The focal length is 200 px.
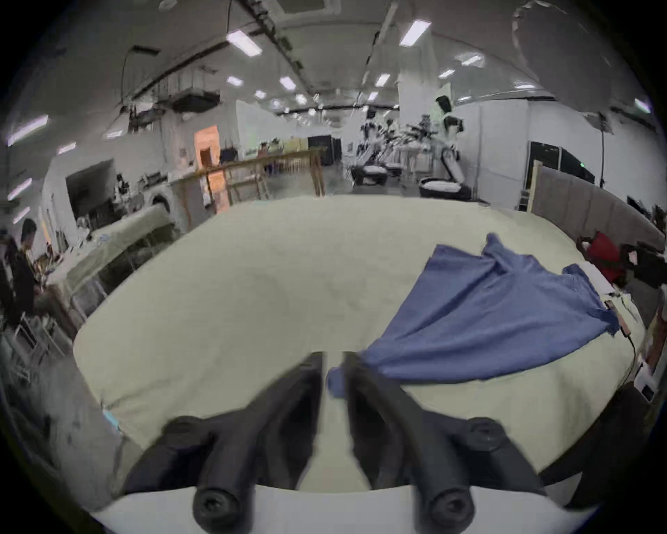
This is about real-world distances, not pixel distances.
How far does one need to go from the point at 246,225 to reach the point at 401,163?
4.655 m

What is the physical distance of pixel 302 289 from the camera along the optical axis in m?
0.370

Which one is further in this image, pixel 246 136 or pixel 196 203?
pixel 246 136

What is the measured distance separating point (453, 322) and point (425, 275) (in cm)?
13.8

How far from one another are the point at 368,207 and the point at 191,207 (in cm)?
226.6

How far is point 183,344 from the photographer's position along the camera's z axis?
25.6 centimetres

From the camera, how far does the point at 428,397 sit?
7.17 inches

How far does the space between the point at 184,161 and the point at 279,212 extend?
7.604 m

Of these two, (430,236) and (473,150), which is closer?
(430,236)

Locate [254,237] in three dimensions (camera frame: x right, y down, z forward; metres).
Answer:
(-0.261, -0.102, 0.615)

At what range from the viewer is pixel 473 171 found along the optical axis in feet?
8.461

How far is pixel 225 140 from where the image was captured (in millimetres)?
5152

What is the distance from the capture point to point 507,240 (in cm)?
51.9

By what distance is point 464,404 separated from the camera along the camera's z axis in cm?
16.3

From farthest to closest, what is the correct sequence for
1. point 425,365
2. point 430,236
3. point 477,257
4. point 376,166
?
1. point 376,166
2. point 430,236
3. point 477,257
4. point 425,365

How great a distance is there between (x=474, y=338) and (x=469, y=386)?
6.7 centimetres

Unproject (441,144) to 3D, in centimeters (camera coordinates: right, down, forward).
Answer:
(128.5, -147.7, 184.4)

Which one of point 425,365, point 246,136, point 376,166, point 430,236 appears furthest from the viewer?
point 246,136

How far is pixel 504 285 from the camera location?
31.2cm

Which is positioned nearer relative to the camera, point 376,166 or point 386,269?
point 386,269

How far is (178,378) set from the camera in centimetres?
20.2

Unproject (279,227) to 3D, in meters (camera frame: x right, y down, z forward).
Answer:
(-0.195, -0.145, 0.677)

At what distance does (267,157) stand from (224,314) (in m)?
1.660
